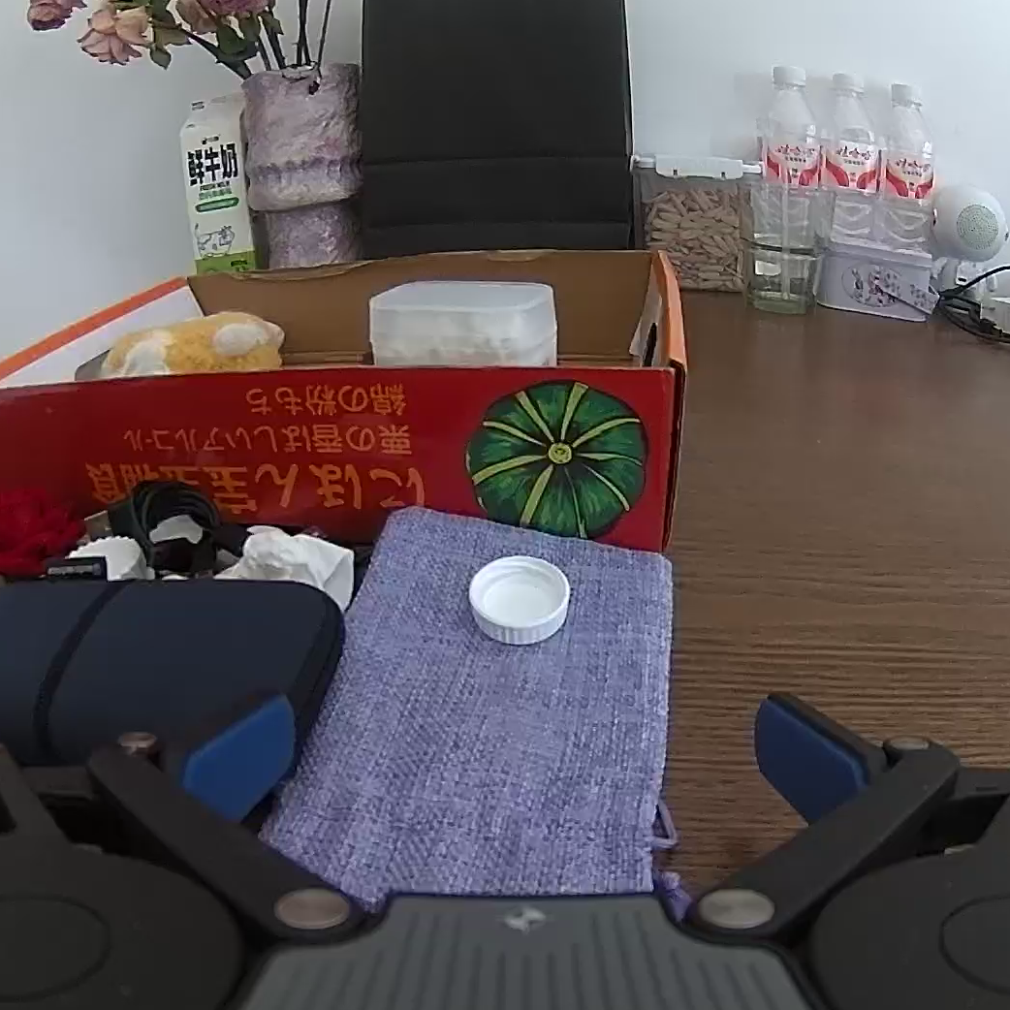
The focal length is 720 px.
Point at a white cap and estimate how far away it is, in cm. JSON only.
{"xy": [518, 598], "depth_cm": 21.5}
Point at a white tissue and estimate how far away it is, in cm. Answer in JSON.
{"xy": [275, 554], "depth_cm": 21.1}
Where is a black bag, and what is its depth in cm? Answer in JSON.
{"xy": [496, 121], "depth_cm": 57.6}
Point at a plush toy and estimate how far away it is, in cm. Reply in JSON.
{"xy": [227, 340], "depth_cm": 35.0}
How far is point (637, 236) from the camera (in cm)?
61.5
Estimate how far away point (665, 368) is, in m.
0.213
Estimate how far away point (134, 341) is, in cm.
33.6
